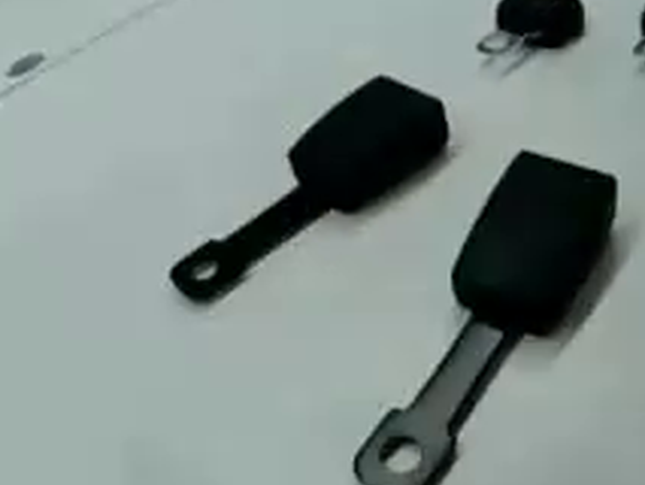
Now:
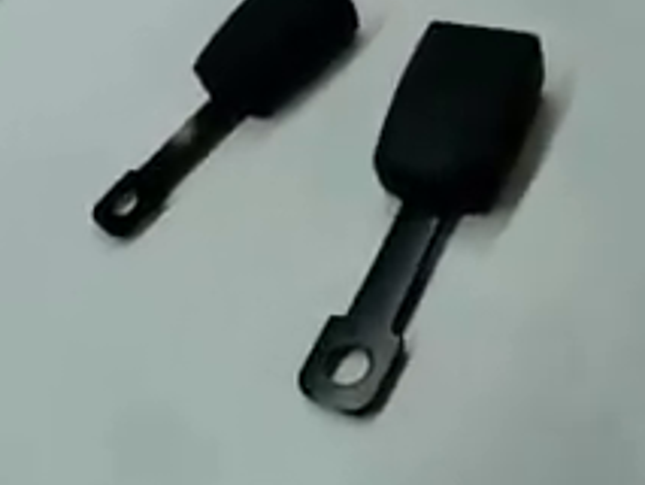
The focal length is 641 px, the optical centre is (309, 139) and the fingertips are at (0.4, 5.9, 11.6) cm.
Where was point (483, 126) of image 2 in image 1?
[555, 255]
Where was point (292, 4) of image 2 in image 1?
[390, 112]
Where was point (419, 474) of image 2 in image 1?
out of view
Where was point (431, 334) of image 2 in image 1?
[482, 439]
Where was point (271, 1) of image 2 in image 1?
[369, 104]
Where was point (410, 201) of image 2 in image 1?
[478, 314]
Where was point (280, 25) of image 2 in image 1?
[376, 131]
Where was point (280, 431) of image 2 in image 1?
out of view
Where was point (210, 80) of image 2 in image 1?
[301, 169]
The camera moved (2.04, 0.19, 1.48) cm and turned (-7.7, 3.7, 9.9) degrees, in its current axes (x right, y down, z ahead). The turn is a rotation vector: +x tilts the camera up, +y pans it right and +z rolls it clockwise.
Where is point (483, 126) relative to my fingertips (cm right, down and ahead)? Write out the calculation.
In image 1: (555, 255)
Lens distortion: too large to triangulate
Depth by eye ~ 21.4 cm
Right of the camera ~ 6.0 cm
Down from the camera ~ -0.5 cm
From the fingertips = (right, down, depth) - fingertips = (6.0, -0.5, 21.4) - (0.4, 5.9, 11.6) = (5.6, -6.4, 9.8) cm
Between the fingers? no
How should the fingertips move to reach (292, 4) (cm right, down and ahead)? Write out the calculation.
In image 1: (390, 112)
Lens distortion: small
With the camera's turn undone = (390, 112) rotated by (7.7, -3.7, -9.9) degrees = (336, 15)
Parallax in x = 336 - 292 = 44 px
Pixels from centre = 336 - 309 = 27 px
Depth = (focal length * move right - pixels from centre * move ahead) / parallax = (641 * 2.04 - 27 * 1.48) / 44 = (1307.64 - 39.96) / 44 = 1267.68 / 44 = 28.8 cm
Right of the camera = (x - centre x) * depth / focal length = (292 - 309) * 28.8 / 641 = -0.8 cm
Down from the camera = (y - centre y) * depth / focal length = (4 - 139) * 28.8 / 641 = -6.1 cm
From the fingertips = (right, down, depth) - fingertips = (-0.8, -6.1, 28.8) - (0.4, 5.9, 11.6) = (-1.2, -12.0, 17.2) cm
Between the fingers? no
